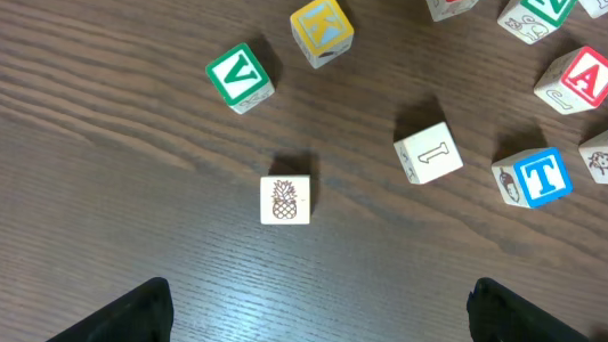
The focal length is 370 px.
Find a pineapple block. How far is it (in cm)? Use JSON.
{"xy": [285, 188], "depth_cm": 22.8}
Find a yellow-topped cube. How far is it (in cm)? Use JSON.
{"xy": [323, 31], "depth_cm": 22.8}
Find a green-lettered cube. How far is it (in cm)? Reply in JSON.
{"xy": [237, 74], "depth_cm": 22.8}
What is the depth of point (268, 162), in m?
0.259
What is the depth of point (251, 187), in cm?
25.9
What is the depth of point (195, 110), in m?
0.259
